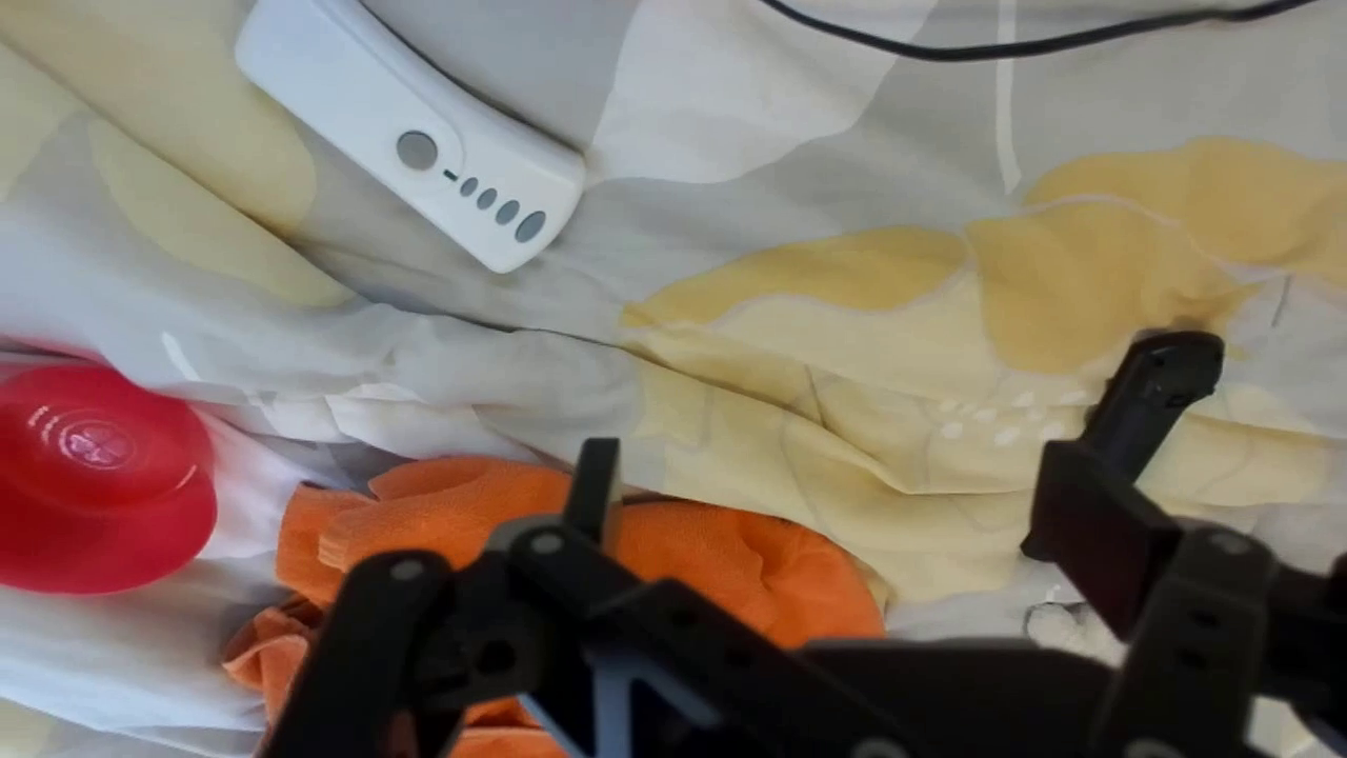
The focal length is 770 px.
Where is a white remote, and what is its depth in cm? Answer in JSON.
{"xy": [348, 100], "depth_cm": 28.1}
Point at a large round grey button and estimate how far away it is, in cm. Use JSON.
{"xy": [416, 150], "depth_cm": 29.1}
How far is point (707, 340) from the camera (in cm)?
36.9
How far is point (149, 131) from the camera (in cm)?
28.8
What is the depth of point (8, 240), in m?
0.27
